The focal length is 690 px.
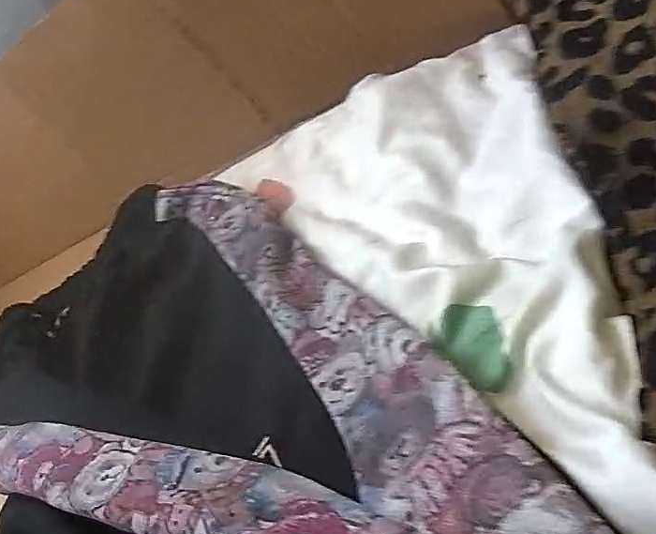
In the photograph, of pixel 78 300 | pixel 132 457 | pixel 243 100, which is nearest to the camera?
pixel 132 457

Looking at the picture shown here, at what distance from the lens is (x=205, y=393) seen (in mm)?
376

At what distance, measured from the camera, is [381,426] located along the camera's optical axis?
28.7cm

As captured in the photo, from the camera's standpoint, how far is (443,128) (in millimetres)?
416

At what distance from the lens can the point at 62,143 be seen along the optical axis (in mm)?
667

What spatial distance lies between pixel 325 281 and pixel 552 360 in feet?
0.491

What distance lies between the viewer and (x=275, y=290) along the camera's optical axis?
1.289 ft

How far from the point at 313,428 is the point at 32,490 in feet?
0.533

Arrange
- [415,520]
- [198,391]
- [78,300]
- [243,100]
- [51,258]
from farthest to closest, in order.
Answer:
[51,258] → [243,100] → [78,300] → [198,391] → [415,520]

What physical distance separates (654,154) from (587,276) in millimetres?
58

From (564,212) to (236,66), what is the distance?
34.3 cm

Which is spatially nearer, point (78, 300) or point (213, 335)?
point (213, 335)

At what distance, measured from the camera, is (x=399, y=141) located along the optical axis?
423 mm

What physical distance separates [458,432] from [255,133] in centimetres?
41.8

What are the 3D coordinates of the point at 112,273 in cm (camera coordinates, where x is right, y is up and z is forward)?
(-16.0, -0.1, 50.3)

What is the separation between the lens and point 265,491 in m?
0.267

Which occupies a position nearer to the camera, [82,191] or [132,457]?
[132,457]

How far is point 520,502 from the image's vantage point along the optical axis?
0.217 metres

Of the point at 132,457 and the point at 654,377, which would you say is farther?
the point at 132,457

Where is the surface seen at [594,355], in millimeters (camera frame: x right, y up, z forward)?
(100, -31, 249)

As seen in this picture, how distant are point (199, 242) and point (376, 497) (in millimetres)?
274

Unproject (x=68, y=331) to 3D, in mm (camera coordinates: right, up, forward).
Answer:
(-196, -43, 502)

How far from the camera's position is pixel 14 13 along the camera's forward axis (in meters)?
0.621
